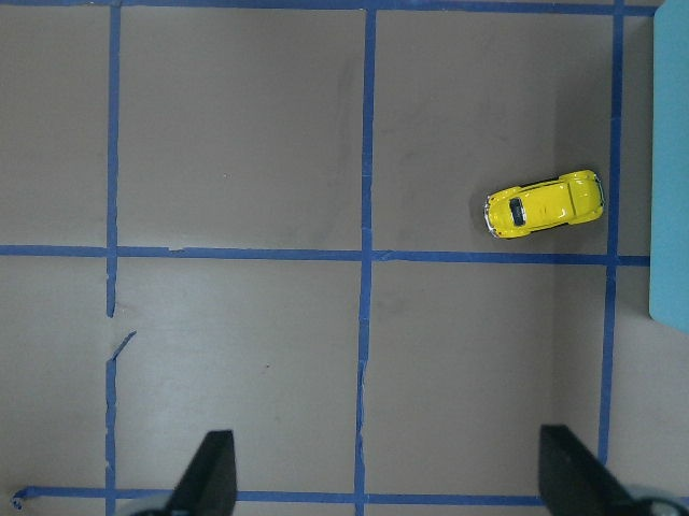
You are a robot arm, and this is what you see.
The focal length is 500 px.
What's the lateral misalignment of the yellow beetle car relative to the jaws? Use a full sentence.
To line the gripper up with the yellow beetle car, it needs to move 7.4 inches to the right.
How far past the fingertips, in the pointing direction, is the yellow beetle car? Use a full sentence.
The approach-axis offset between the TCP and the yellow beetle car is 11.7 inches.
